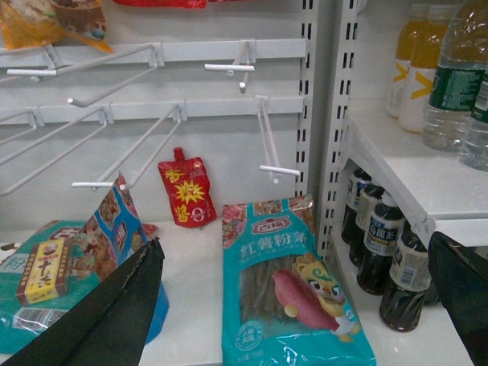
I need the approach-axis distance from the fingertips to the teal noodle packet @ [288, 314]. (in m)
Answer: The teal noodle packet @ [288, 314] lies ahead of the gripper tips, along the gripper axis, by 0.226 m.
